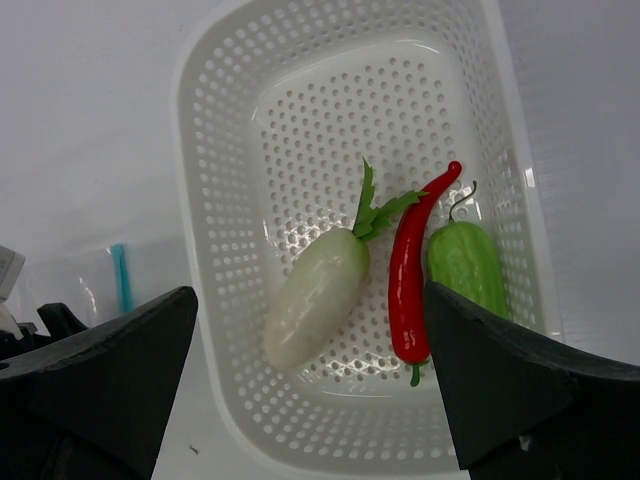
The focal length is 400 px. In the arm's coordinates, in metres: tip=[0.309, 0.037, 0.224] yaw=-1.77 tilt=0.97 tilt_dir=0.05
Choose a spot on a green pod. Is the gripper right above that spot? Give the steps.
Green pod: pixel (463, 260)
Going straight down, the gripper lands at: (388, 277)
Gap right in the picture ≈ 0.056 m
Gap up in the picture ≈ 0.012 m
Picture right, in the arm's axes = (cos(yaw), sin(yaw)) = (cos(-1.77), sin(-1.77)) = (-0.198, -0.980)
Picture up, in the arm's axes = (-sin(yaw), cos(yaw)) = (0.980, -0.198)
Move = gap right × picture right + gap up × picture up = 0.056 × (-0.198, -0.980) + 0.012 × (0.980, -0.198) = (0.001, -0.057) m
Target = tip + move = (0.309, 0.037) + (0.001, -0.057) = (0.310, -0.020) m
Length of the move = √(0.001² + (-0.057)²) = 0.057 m
Lined up (within 0.02 m)? 0.057 ≥ 0.02, so no
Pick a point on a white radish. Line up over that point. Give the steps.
White radish: pixel (325, 284)
Going straight down, the gripper lands at: (388, 277)
Gap right in the picture ≈ -0.043 m
Gap up in the picture ≈ -0.005 m
Picture right, in the arm's axes = (cos(yaw), sin(yaw)) = (cos(-1.77), sin(-1.77)) = (-0.198, -0.980)
Picture up, in the arm's axes = (-sin(yaw), cos(yaw)) = (0.980, -0.198)
Move = gap right × picture right + gap up × picture up = -0.043 × (-0.198, -0.980) + (-0.005) × (0.980, -0.198) = (0.004, 0.043) m
Target = tip + move = (0.309, 0.037) + (0.004, 0.043) = (0.313, 0.080) m
Length of the move = √(0.004² + 0.043²) = 0.043 m
Already lined up (within 0.02 m)? 0.043 ≥ 0.02, so no
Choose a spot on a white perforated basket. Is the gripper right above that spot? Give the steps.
White perforated basket: pixel (298, 89)
Going straight down, the gripper lands at: (388, 277)
Gap right in the picture ≈ -0.080 m
Gap up in the picture ≈ 0.168 m
Picture right, in the arm's axes = (cos(yaw), sin(yaw)) = (cos(-1.77), sin(-1.77)) = (-0.198, -0.980)
Picture up, in the arm's axes = (-sin(yaw), cos(yaw)) = (0.980, -0.198)
Move = gap right × picture right + gap up × picture up = -0.080 × (-0.198, -0.980) + 0.168 × (0.980, -0.198) = (0.180, 0.045) m
Target = tip + move = (0.309, 0.037) + (0.180, 0.045) = (0.489, 0.082) m
Length of the move = √(0.180² + 0.045²) = 0.186 m
Lined up (within 0.02 m)? 0.186 ≥ 0.02, so no
